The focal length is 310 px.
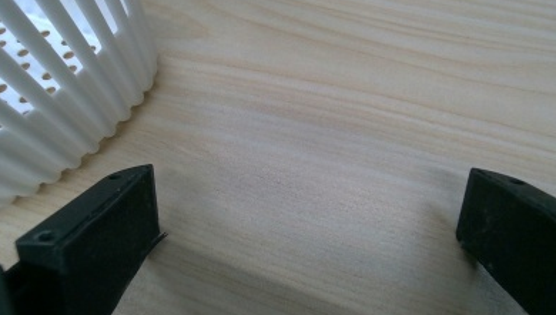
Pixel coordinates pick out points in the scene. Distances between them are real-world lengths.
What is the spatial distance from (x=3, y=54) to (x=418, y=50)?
0.20 metres

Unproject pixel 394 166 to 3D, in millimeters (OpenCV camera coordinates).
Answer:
(57, 4, 151)

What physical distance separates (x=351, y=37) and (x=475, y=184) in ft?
0.42

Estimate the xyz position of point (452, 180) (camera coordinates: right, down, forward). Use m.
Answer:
(0.083, 0.011, 0.147)

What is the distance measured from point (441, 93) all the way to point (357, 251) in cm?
10.0

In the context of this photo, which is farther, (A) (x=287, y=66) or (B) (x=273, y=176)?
(A) (x=287, y=66)

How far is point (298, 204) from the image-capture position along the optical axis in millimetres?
144

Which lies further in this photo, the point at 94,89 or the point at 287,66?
the point at 287,66

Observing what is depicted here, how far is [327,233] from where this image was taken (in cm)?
13.8

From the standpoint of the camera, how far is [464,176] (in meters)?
0.15

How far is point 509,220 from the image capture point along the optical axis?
0.08 metres

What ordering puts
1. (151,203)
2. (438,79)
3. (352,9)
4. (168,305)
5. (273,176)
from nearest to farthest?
(151,203), (168,305), (273,176), (438,79), (352,9)

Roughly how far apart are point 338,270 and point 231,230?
0.05 metres

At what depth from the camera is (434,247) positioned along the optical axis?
0.13 metres

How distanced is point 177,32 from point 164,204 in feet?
0.39

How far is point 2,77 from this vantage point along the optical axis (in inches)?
3.97

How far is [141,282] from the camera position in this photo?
130mm

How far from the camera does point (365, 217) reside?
5.53 inches

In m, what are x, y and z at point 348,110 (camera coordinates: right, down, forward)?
(0.038, -0.025, 0.167)

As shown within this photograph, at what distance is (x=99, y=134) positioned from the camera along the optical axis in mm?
150

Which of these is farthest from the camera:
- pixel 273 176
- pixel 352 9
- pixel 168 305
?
pixel 352 9

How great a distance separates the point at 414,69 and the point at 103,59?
161mm
